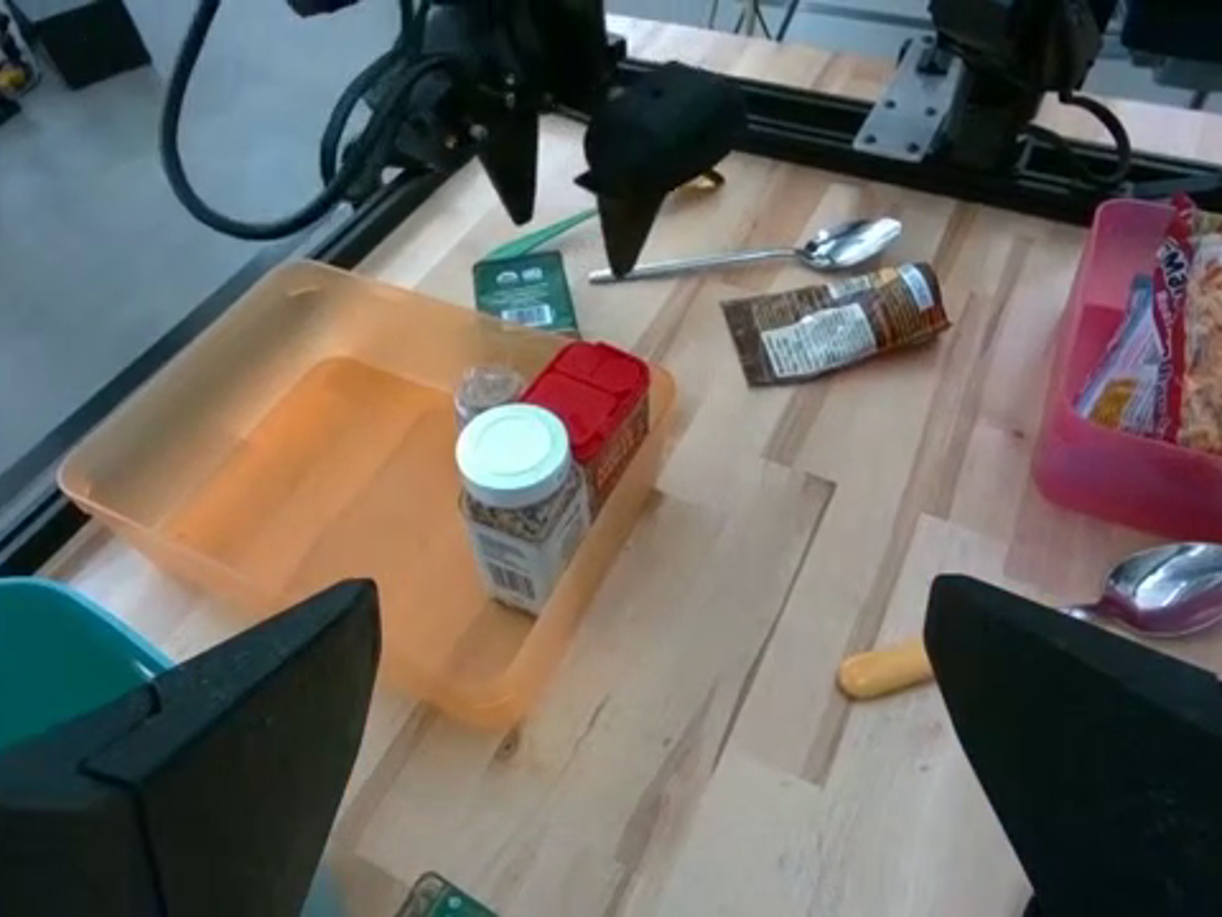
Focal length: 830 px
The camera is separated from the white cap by 32.9 centimeters.
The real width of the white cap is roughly 4.3 centimeters.
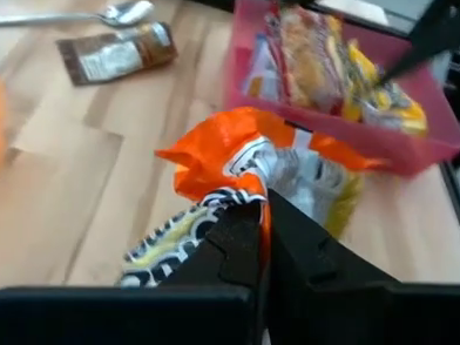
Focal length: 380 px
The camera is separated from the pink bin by 38.5 centimeters.
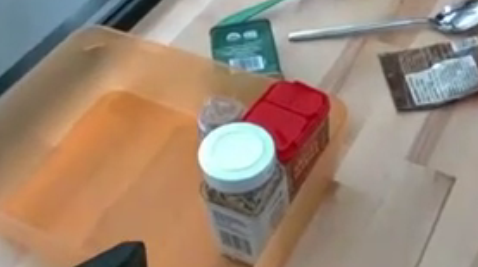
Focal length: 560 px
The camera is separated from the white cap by 32.9 centimeters.
